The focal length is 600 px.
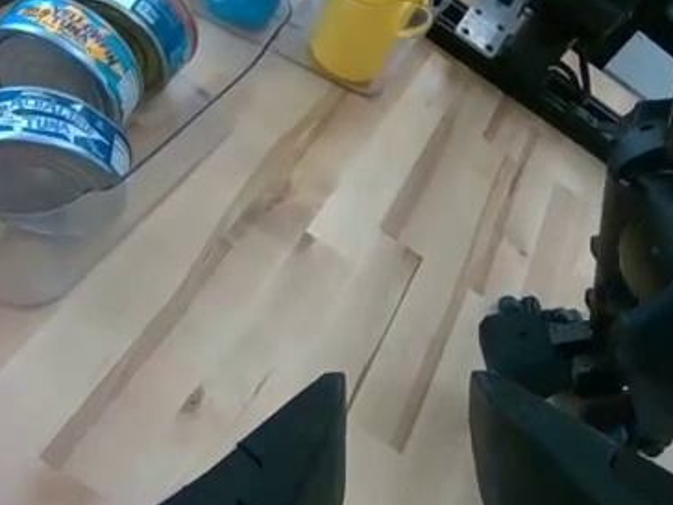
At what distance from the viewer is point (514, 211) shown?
0.549m

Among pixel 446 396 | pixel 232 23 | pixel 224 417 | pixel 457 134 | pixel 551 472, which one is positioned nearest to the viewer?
pixel 551 472

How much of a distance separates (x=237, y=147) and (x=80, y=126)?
16.1cm

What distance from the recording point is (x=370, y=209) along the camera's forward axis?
480mm

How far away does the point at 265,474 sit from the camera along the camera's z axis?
0.066 metres

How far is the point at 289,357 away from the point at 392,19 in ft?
0.965

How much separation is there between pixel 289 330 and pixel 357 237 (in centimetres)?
10.2

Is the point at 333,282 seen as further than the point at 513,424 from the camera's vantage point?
Yes

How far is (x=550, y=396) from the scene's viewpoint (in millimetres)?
351

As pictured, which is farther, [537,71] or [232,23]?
[537,71]

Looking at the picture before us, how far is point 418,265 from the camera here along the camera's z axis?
467mm

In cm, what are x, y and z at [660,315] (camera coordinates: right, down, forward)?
(12.8, 2.5, 22.9)

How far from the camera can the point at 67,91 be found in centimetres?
35.9

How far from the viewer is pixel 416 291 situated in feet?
1.482

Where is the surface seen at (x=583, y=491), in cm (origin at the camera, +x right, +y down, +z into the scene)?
(2.7, 2.6, 6.3)

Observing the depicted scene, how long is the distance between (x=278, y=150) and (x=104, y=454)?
0.259 metres

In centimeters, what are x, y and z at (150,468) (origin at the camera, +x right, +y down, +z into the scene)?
(-9.8, 11.5, 31.3)

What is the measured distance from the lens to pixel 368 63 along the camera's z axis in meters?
0.539

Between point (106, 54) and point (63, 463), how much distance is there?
22.5 cm

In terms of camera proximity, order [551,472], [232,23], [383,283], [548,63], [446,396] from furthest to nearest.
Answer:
[548,63]
[232,23]
[383,283]
[446,396]
[551,472]

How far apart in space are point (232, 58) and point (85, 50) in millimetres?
186

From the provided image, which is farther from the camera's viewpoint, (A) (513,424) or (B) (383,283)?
(B) (383,283)

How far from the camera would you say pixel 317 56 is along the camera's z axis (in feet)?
1.795
